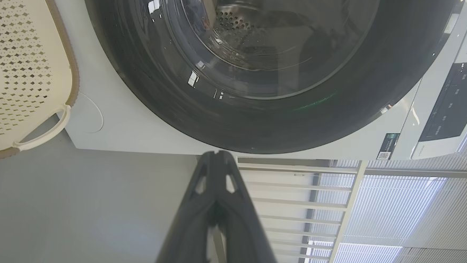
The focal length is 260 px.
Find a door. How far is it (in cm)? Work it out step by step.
Position in the image: (122, 59)
Endpoints: (99, 40), (445, 40)
Span in pixels = 445 - 99 = 346 px
Actual span: about 45.8 cm
Distance from the camera = focal length * actual span / span in pixels = 260 * 45.8 / 346 = 34.4 cm
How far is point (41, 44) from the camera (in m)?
0.41
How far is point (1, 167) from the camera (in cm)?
42.9
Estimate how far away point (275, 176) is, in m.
1.41
